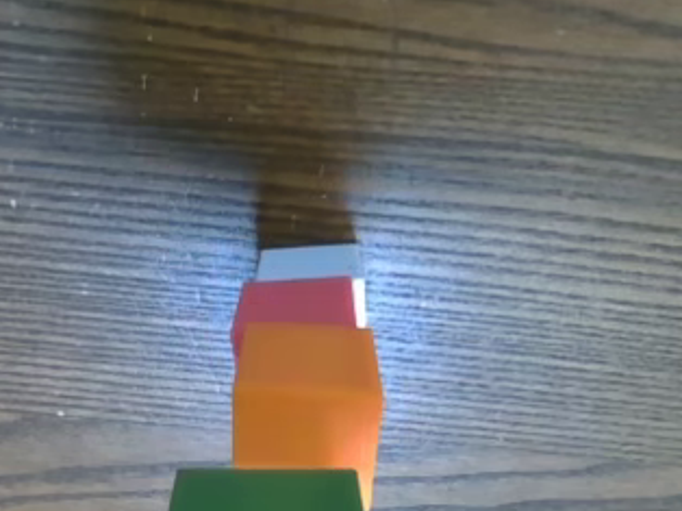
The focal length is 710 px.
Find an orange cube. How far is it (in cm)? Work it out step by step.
Pixel: (309, 394)
Endpoints: (234, 403), (380, 421)
Span in pixels = √((380 - 234)² + (421 - 403)²) = 147 px
Physical span ≈ 2.6 cm
Distance from the camera = focal length × physical span / span in pixels = 710 × 2.6 / 147 = 12.6 cm
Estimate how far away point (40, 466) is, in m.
0.23
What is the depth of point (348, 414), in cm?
12.2
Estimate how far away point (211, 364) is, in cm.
20.8
